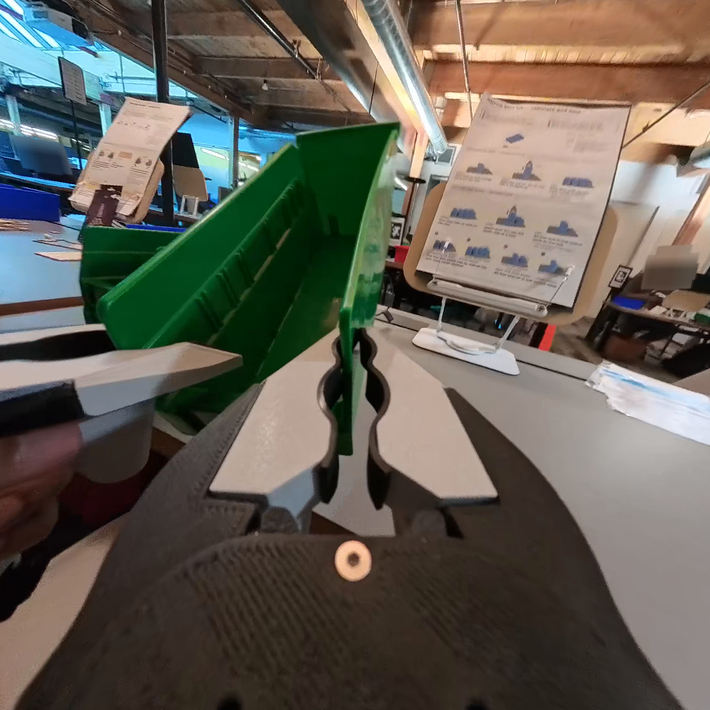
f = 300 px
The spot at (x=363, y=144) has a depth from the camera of 287 millimetres.
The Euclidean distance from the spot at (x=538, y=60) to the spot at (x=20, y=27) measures 7069 millimetres.
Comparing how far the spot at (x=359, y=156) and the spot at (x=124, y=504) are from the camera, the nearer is the spot at (x=124, y=504).
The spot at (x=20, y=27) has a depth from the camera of 4042 millimetres.
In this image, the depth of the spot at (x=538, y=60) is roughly 4077 millimetres.
